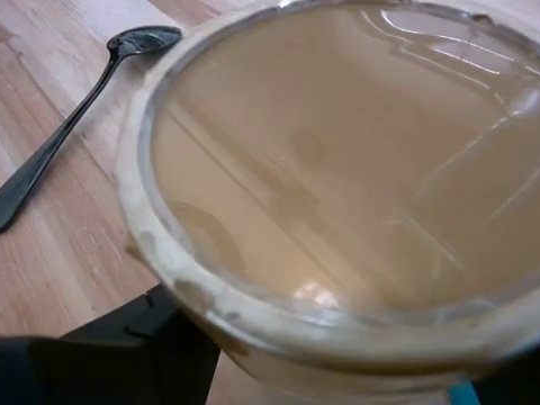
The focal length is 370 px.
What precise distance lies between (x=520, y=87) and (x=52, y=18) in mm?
321

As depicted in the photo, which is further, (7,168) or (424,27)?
(7,168)

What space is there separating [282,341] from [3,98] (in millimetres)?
262

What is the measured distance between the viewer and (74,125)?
212 millimetres

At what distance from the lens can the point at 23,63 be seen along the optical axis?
0.258 meters

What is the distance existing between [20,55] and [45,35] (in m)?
0.025

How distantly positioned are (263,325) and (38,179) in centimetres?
18.7

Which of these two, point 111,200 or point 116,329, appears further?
point 111,200

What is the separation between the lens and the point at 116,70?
0.242 metres

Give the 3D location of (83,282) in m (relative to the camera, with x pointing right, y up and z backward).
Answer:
(-0.077, -0.034, -0.160)

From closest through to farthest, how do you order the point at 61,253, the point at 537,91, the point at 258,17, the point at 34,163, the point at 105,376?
the point at 105,376
the point at 537,91
the point at 258,17
the point at 61,253
the point at 34,163

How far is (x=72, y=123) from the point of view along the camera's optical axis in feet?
0.692

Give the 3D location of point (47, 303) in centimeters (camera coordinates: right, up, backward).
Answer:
(-9.0, -4.1, -15.7)

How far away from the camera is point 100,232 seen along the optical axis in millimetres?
173

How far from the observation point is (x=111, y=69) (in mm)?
229

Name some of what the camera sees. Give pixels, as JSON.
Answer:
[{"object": "tan cup", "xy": [371, 191]}]

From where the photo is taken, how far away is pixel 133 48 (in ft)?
0.782

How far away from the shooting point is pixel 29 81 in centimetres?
24.5
